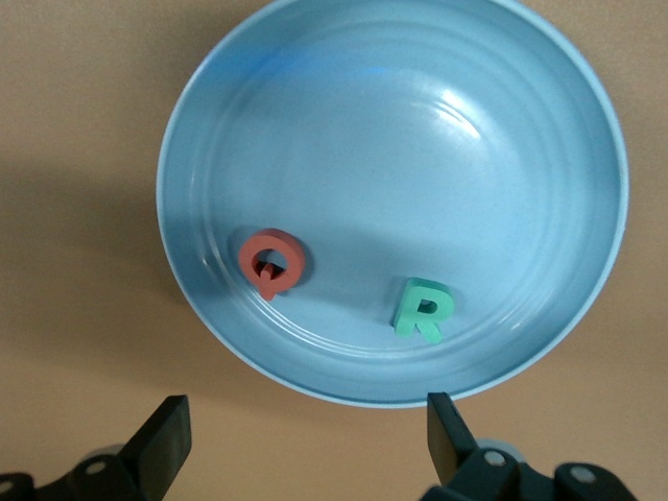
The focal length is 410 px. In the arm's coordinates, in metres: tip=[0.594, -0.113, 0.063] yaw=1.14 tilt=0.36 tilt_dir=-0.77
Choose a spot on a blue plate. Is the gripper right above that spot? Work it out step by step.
Blue plate: pixel (432, 140)
Going straight down, the gripper lands at: (328, 313)
Error right in the image ≈ 0.047 m
Error up in the image ≈ 0.092 m
Image right, in the arm's axes = (cos(yaw), sin(yaw)) = (cos(1.14), sin(1.14)) = (0.418, 0.909)
Image up, in the arm's axes = (-sin(yaw), cos(yaw)) = (-0.909, 0.418)
Move = error right × image right + error up × image up = 0.047 × (0.418, 0.909) + 0.092 × (-0.909, 0.418) = (-0.064, 0.081) m
Goal = tip + move = (0.594, -0.113) + (-0.064, 0.081) = (0.530, -0.032) m
Length of the move = √((-0.064)² + 0.081²) = 0.103 m
Lined up (within 0.02 m)? 0.103 ≥ 0.02, so no
